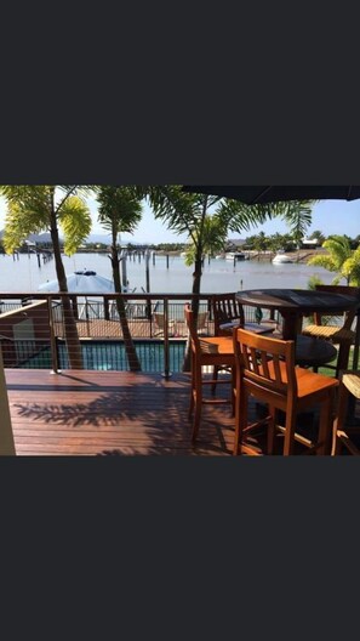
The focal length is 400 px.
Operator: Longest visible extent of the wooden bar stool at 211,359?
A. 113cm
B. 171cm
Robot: A. 113cm
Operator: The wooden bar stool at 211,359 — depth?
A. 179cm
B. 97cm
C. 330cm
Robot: C. 330cm
